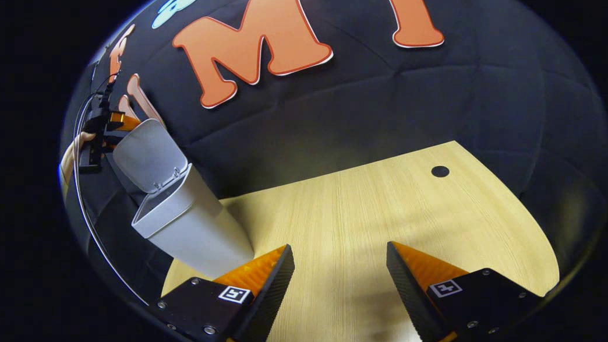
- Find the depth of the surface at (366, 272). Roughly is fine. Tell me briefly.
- 28 cm or so.
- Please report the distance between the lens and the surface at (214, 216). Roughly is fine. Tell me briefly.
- Estimated at 37 cm.
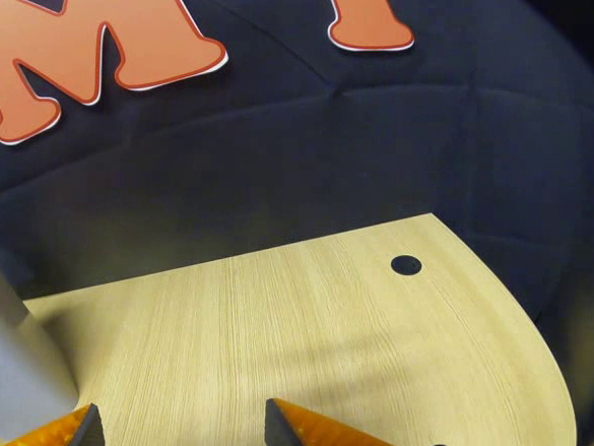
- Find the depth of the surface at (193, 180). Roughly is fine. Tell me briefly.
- 46 cm or so.
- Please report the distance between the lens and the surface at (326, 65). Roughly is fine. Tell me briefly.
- Estimated at 40 cm.
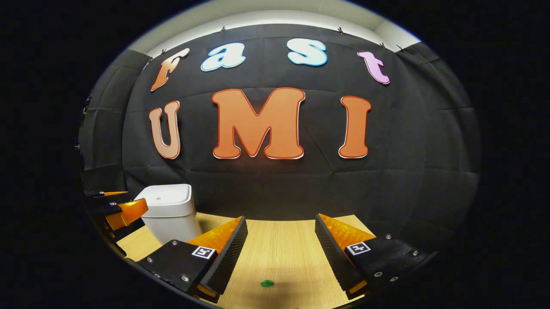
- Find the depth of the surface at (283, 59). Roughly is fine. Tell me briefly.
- 45 cm or so.
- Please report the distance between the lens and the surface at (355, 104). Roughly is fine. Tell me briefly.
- Estimated at 47 cm.
